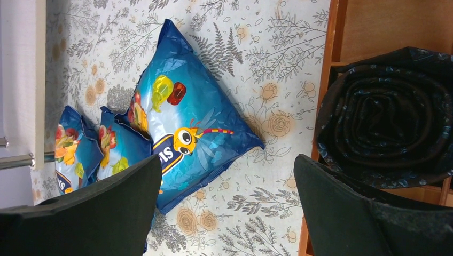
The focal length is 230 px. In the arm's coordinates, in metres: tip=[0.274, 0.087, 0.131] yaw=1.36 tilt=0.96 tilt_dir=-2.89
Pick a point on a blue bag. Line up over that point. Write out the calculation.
Blue bag: pixel (183, 112)
Going straight down, the gripper lands at: (290, 141)
Error right in the image ≈ -0.116 m
Error up in the image ≈ 0.034 m
Image right, in the arm's axes = (cos(yaw), sin(yaw)) = (cos(1.36), sin(1.36)) = (0.209, 0.978)
Image up, in the arm's axes = (-sin(yaw), cos(yaw)) = (-0.978, 0.209)
Move = error right * image right + error up * image up = -0.116 * (0.209, 0.978) + 0.034 * (-0.978, 0.209) = (-0.057, -0.106) m
Target = tip + move = (0.274, 0.087) + (-0.057, -0.106) = (0.217, -0.019) m
Distance to move = sqrt((-0.057)^2 + (-0.106)^2) = 0.120 m
Lined up before moving (within 0.02 m)? 0.120 >= 0.02, so no
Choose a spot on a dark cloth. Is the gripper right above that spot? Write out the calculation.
Dark cloth: pixel (384, 121)
Going straight down, the gripper lands at: (290, 141)
Error right in the image ≈ 0.086 m
Error up in the image ≈ 0.023 m
Image right, in the arm's axes = (cos(yaw), sin(yaw)) = (cos(1.36), sin(1.36)) = (0.209, 0.978)
Image up, in the arm's axes = (-sin(yaw), cos(yaw)) = (-0.978, 0.209)
Move = error right * image right + error up * image up = 0.086 * (0.209, 0.978) + 0.023 * (-0.978, 0.209) = (-0.005, 0.089) m
Target = tip + move = (0.274, 0.087) + (-0.005, 0.089) = (0.269, 0.176) m
Distance to move = sqrt((-0.005)^2 + 0.089^2) = 0.089 m
Lined up (within 0.02 m)? 0.089 >= 0.02, so no
